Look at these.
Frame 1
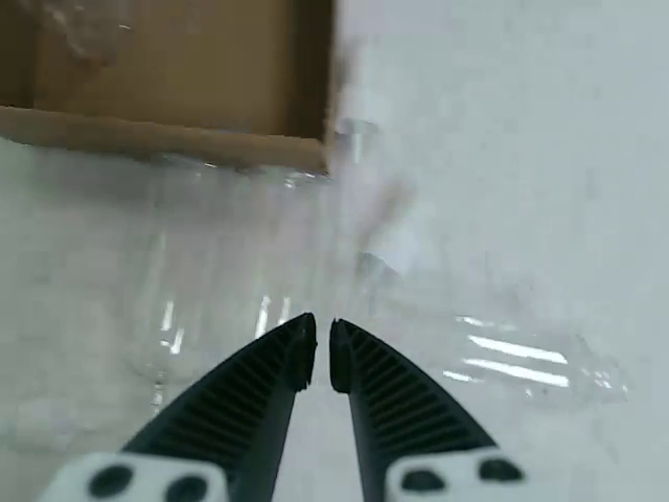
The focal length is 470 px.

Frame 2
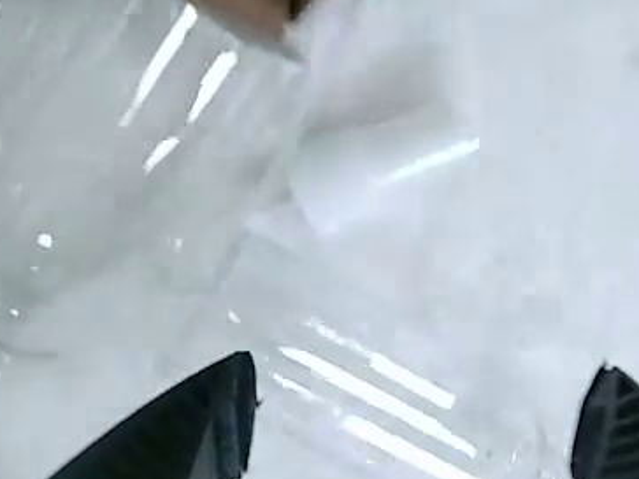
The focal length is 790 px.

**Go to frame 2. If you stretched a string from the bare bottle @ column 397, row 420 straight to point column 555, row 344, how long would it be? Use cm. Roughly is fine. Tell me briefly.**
Around 5 cm.

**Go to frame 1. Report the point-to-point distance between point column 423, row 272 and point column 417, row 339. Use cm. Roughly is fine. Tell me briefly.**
Just about 3 cm.

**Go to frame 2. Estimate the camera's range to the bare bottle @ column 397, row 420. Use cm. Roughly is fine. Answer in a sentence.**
The camera is 22 cm from the bare bottle @ column 397, row 420.

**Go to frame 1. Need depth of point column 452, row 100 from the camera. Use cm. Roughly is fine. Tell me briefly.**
Depth: 23 cm.

